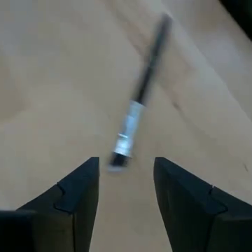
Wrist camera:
How far ahead, along the approach direction, is the brush seen at <139, 98> from the gripper fingers (cm)? Just the number. Answer: 8.1
Is the brush seen at <139, 98> right of the gripper or left of it? Answer: right
In this camera frame, is the brush seen at <139, 98> above or below where the gripper is pointing, i.e. should it move up or down? Answer: up
